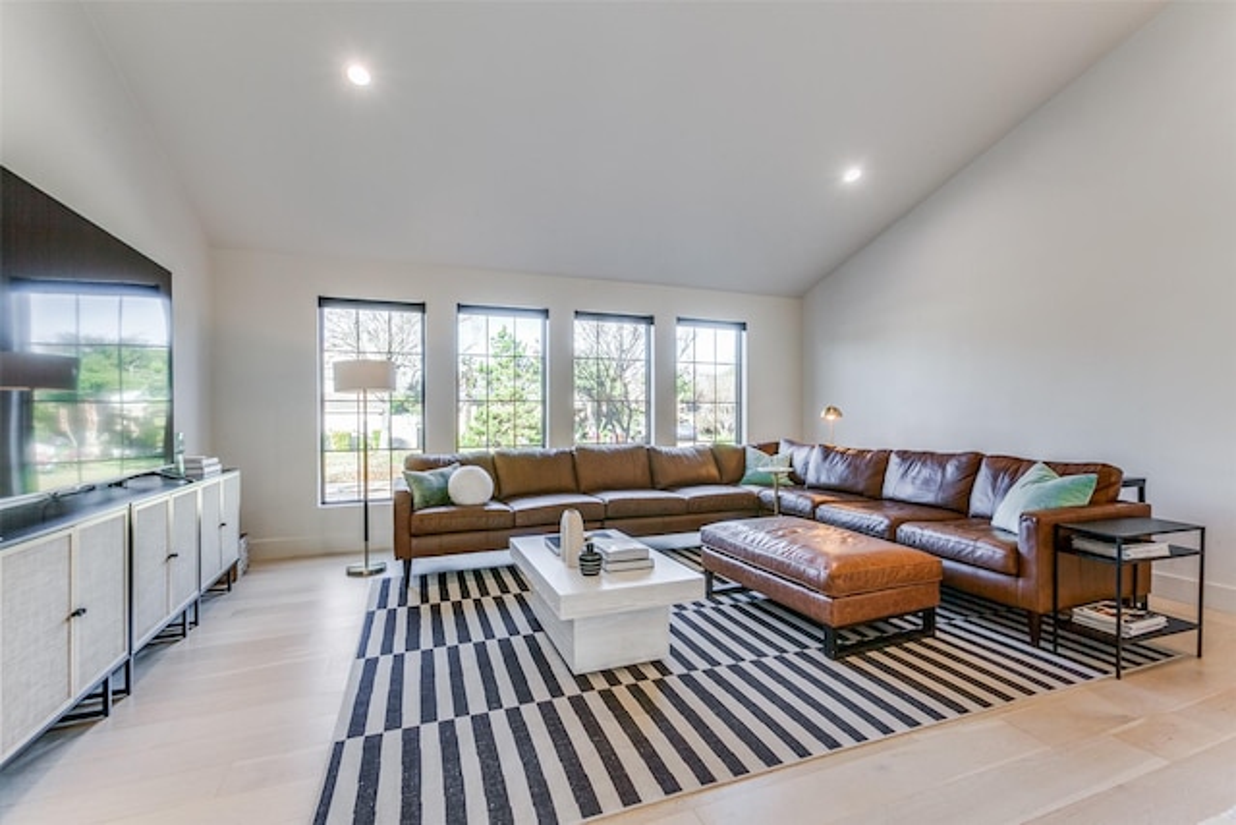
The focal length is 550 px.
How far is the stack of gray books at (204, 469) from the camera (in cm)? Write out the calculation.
Edges: (182, 468), (223, 468)
Actual size ≈ 23.2 cm
Apparent size = 223 - 182 = 41 px
Depth = focal length · actual size / apparent size = 550 · 23.2 / 41 = 311.2 cm
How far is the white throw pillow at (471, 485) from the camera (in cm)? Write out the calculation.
Edges: (447, 485), (494, 485)
Actual size ≈ 33.2 cm
Apparent size = 494 - 447 = 47 px
Depth = focal length · actual size / apparent size = 550 · 33.2 / 47 = 388.5 cm
